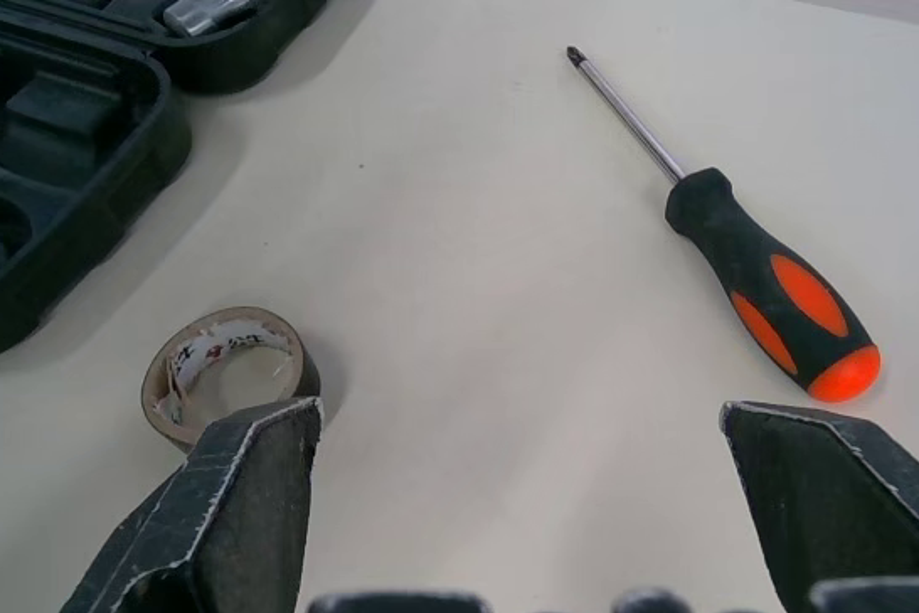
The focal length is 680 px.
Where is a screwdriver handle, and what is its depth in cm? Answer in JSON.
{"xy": [800, 320], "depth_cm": 20.0}
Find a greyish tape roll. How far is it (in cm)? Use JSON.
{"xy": [224, 332], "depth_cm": 22.3}
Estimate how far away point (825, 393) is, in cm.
19.7
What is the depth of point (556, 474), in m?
0.202
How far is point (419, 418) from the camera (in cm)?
21.5
